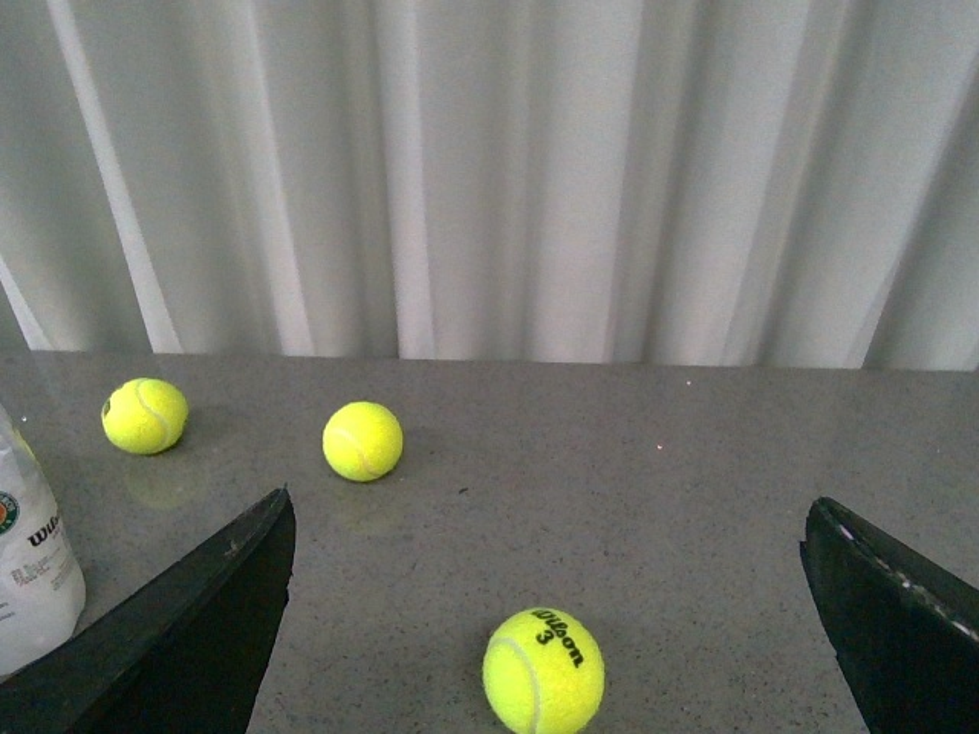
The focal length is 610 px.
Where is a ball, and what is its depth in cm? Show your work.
Pixel: (542, 664)
Endpoints: (484, 670), (603, 670)
Size in pixels = 603 - 484 = 119 px
Real size ≈ 6.4 cm
Depth = focal length * real size / size in pixels = 610 * 6.4 / 119 = 32.8 cm
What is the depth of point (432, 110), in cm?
56.8
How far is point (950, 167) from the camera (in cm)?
61.2
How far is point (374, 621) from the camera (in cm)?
40.6
